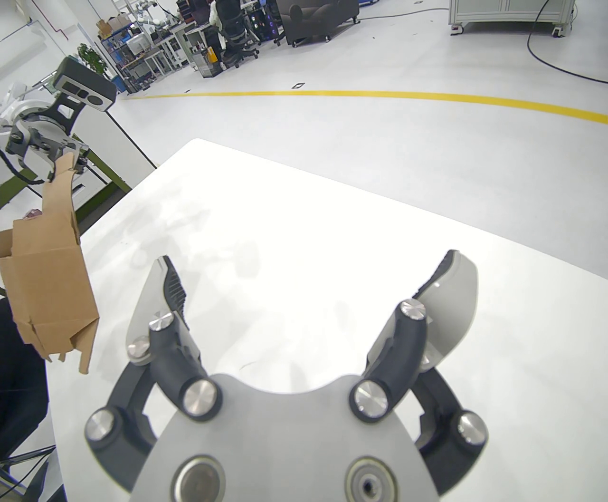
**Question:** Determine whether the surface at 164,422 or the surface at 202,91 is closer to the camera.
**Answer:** The surface at 164,422, by the look of it.

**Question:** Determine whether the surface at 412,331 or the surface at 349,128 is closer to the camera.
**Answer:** The surface at 412,331, by the look of it.

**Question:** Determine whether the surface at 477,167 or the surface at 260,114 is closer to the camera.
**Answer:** The surface at 477,167, by the look of it.

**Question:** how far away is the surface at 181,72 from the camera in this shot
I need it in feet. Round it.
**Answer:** Roughly 12 feet.

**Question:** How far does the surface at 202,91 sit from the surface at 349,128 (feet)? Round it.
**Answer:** About 7 feet.

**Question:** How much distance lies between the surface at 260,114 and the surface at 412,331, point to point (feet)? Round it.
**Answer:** They're about 8 feet apart.

